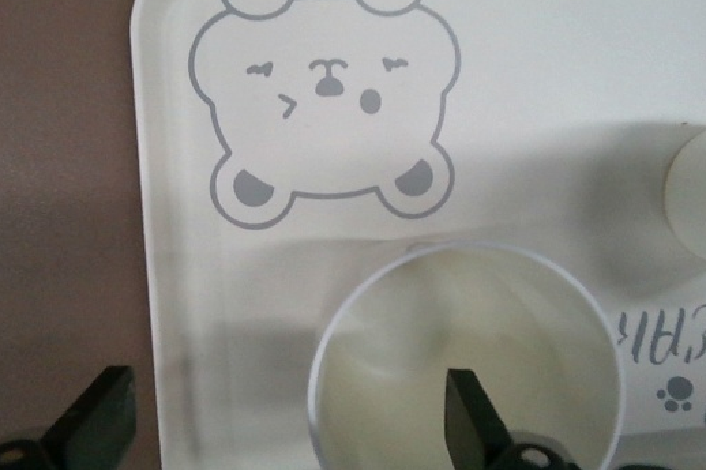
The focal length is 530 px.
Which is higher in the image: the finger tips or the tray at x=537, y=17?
The tray at x=537, y=17.
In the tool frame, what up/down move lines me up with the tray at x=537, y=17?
Up 130 mm.
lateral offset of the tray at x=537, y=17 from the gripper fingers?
Right 95 mm.
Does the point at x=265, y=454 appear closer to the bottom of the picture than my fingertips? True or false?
True.
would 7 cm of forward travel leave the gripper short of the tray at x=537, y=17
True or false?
False.
